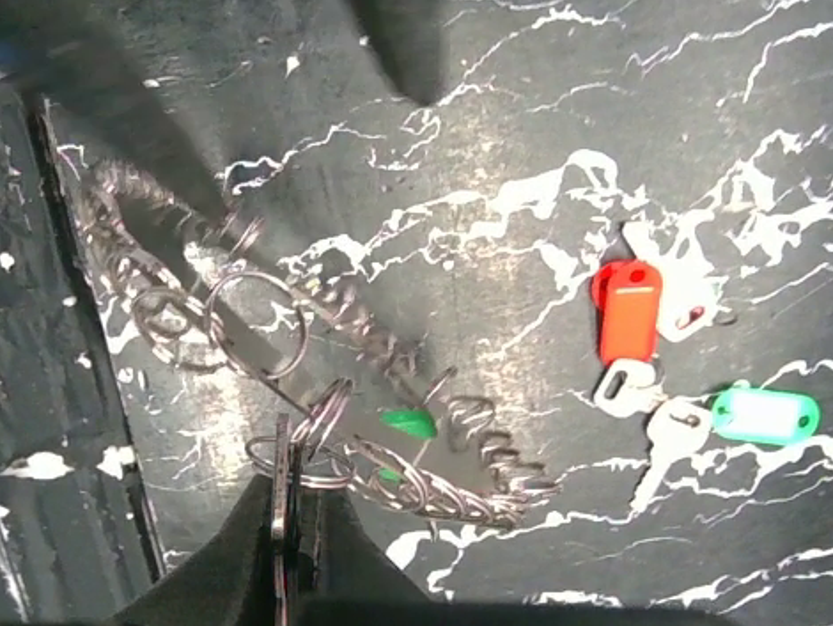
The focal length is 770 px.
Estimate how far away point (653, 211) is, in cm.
30.5
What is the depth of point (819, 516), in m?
0.341
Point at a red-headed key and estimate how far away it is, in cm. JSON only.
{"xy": [631, 291], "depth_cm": 30.4}
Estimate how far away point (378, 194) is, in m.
0.304
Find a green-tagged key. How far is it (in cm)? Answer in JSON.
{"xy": [761, 415], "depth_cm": 32.3}
